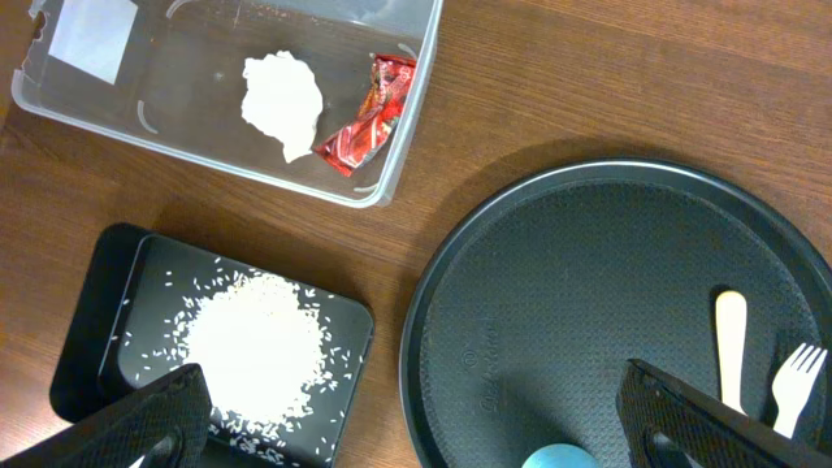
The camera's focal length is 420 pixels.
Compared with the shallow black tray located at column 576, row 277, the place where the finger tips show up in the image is lower.
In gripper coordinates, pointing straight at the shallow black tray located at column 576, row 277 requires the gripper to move down.
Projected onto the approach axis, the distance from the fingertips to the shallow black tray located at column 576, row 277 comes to 248 millimeters.
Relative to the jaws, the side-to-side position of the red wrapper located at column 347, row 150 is 63 millimeters left.
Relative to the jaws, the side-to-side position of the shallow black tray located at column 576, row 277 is 140 millimeters right.
